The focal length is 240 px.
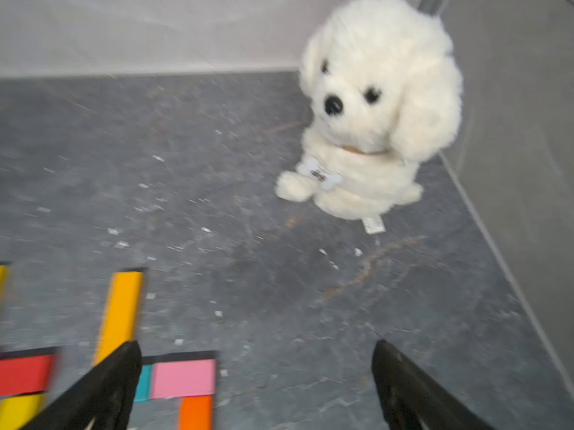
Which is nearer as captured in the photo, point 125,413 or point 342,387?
point 125,413

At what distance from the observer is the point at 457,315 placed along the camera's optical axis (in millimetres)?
314

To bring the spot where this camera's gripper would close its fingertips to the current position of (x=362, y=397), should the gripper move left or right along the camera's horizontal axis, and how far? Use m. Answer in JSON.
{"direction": "right", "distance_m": 0.087}

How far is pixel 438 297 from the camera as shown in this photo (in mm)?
321

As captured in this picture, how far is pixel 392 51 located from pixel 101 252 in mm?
387

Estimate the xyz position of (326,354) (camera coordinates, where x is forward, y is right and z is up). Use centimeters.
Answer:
(27.5, 4.3, -14.6)

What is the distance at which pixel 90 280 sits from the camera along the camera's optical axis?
279 mm

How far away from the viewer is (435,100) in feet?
0.690

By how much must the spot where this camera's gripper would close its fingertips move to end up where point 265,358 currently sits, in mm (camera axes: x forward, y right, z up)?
(172, -16, -97)

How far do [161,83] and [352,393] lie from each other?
1.878 feet

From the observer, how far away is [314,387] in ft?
0.851

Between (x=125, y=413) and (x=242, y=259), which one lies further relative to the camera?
(x=242, y=259)

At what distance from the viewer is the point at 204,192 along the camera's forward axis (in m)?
0.357

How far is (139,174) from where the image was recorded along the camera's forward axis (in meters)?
0.360

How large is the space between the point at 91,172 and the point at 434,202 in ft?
1.753

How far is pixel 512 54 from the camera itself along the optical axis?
37.0 cm

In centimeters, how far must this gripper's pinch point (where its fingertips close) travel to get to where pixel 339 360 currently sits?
21.6

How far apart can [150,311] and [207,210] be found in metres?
0.141

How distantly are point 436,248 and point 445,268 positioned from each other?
28 mm

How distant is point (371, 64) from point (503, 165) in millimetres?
303

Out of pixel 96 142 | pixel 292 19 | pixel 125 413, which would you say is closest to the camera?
pixel 125 413

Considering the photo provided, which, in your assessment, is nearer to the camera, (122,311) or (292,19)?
(122,311)

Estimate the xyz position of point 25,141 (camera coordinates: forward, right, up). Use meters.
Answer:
(0.369, -0.449, 0.118)

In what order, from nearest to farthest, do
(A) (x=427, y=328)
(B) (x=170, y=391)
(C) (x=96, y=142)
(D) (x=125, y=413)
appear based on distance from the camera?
(D) (x=125, y=413) < (B) (x=170, y=391) < (A) (x=427, y=328) < (C) (x=96, y=142)

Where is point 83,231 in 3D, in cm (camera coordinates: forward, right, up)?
(30.8, -28.3, -2.1)

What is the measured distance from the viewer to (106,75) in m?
0.468

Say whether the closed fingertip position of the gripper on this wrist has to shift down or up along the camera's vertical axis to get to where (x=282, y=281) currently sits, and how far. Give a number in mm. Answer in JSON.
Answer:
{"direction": "down", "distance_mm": 28}
